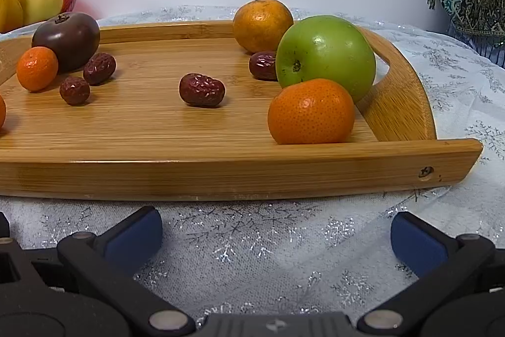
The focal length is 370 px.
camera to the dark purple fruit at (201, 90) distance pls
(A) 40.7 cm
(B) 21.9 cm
B
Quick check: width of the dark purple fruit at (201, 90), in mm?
20 mm
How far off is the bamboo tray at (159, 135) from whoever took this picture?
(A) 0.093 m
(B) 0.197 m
B
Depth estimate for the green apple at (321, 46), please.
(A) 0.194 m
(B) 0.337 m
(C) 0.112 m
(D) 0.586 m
A
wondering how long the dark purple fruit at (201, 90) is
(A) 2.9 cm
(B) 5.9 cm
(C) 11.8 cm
A
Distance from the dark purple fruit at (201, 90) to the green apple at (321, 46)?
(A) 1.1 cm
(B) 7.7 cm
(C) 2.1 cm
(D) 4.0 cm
B
